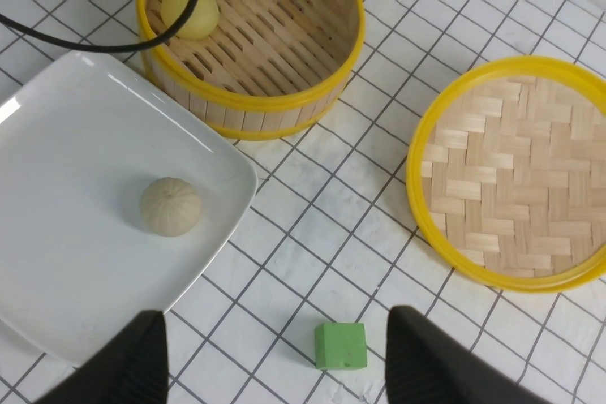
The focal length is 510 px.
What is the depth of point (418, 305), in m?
0.47
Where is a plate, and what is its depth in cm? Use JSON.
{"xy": [18, 205], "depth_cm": 45.5}
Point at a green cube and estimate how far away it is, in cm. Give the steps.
Location: (340, 344)
Endpoints: (315, 346), (366, 346)
Size in the image = 366 - 315 = 51 px
Actual size ≈ 4.1 cm
Depth = focal length · actual size / size in the image = 510 · 4.1 / 51 = 41.0 cm
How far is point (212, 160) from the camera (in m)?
0.49
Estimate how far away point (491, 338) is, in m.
0.47
